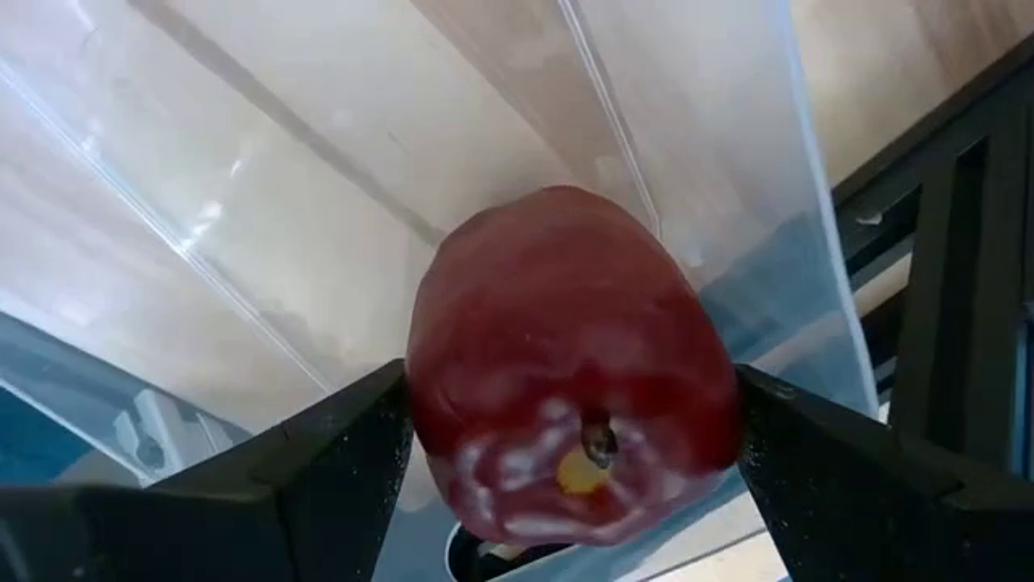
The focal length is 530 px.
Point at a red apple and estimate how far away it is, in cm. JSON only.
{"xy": [558, 356], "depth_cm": 7.9}
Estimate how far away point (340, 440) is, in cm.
7.2
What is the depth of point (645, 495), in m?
0.083
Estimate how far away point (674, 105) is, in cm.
13.4
